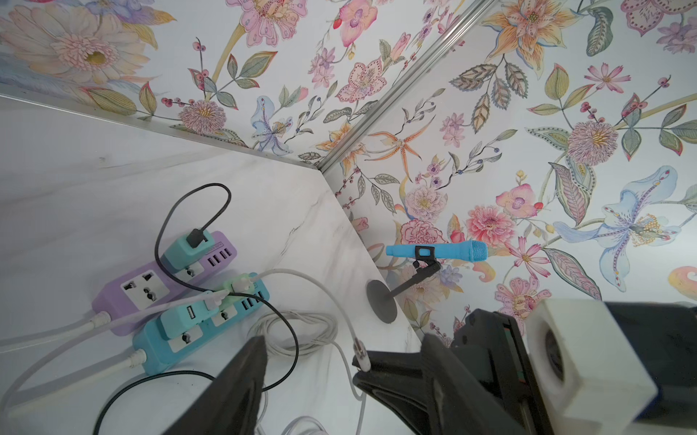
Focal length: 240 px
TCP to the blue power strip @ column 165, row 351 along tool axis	10.0 centimetres
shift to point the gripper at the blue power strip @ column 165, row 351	Left 18.3 centimetres and down 14.3 centimetres
